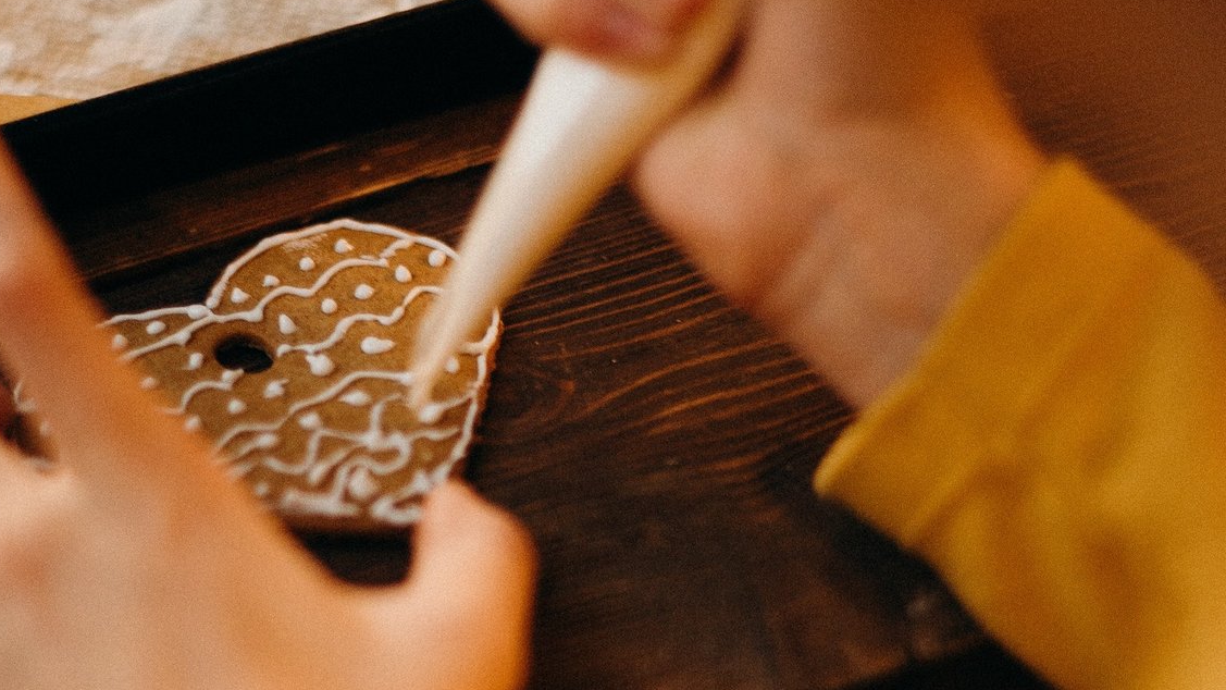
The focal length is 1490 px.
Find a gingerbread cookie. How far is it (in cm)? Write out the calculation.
Location: (318, 376)
Edges: (111, 319), (478, 418)
Size in pixels = √((478 − 111)² + (418 − 319)²) = 380 px
Physical size ≈ 6.8 cm
Distance from the camera = focal length × physical size / size in pixels = 1490 × 6.8 / 380 = 26.7 cm
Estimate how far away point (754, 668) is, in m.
0.233
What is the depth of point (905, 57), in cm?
22.6
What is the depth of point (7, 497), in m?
0.205
